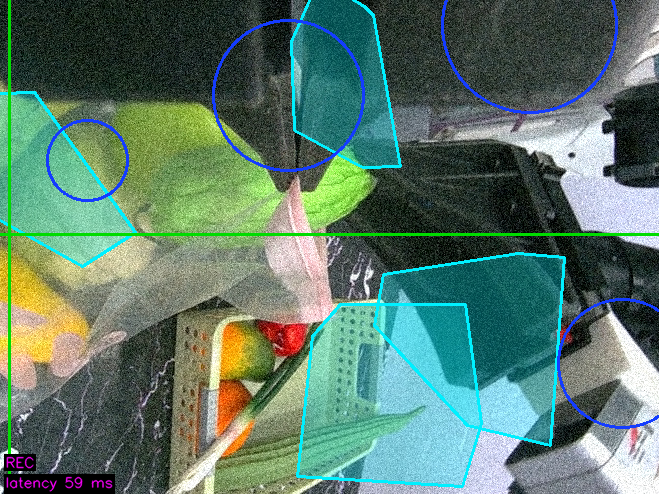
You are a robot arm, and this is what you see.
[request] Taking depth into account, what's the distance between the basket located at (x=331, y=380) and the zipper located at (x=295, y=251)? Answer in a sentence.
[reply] They're about 21.5 in apart.
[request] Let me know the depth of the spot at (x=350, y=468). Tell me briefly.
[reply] Approximately 28.9 in.
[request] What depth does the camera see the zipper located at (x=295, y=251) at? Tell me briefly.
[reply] About 5.8 in from the camera.
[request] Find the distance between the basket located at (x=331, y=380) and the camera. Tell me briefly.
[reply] 25.9 in from the camera.
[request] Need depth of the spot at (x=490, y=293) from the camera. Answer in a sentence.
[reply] I'd estimate 8.7 in.
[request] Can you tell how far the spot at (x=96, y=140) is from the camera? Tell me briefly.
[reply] 8.5 in, roughly.
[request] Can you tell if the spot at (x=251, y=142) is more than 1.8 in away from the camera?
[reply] yep
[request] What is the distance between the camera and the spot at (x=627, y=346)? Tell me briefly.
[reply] 7.1 in.
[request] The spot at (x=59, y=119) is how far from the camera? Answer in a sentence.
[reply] That's 8.6 in.
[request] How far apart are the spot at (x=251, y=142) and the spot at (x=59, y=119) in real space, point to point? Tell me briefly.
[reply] Best guess: 6.9 in.
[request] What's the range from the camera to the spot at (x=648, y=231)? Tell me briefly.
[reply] About 27.3 in from the camera.
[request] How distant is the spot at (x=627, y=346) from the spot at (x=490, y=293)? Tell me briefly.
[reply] Approximately 2.3 in.
